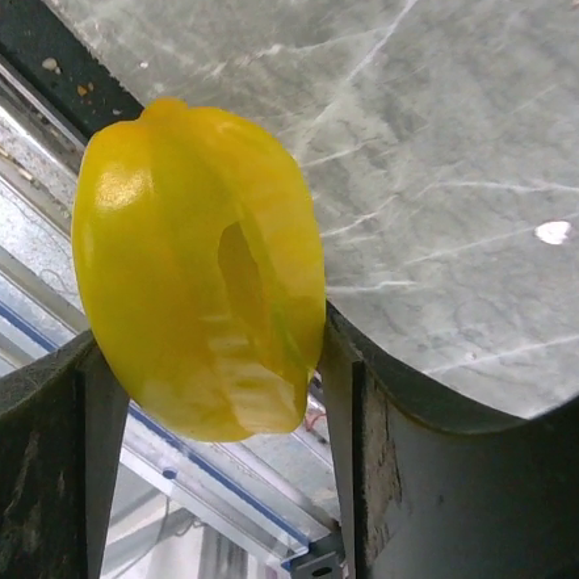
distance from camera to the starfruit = 106 mm.
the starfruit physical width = 56 mm.
